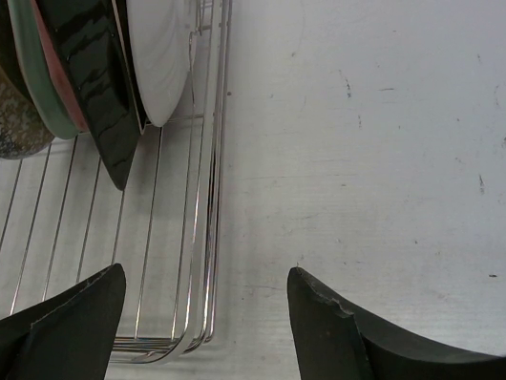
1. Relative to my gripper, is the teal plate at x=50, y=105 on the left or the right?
Going by the photo, left.
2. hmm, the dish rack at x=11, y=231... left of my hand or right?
Pretty sure it's left.
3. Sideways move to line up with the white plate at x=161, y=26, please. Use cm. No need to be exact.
Best guess: 3cm to the left.
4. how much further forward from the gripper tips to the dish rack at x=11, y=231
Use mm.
Something like 156mm.
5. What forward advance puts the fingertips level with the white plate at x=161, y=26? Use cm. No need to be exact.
The white plate at x=161, y=26: 16cm.
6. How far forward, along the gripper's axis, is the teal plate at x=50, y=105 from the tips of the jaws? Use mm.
155mm from the fingertips.
